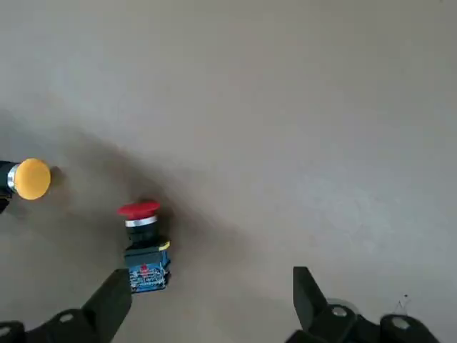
Measured from the fingertips, the red cap near <143, 210> is 12 cm away.
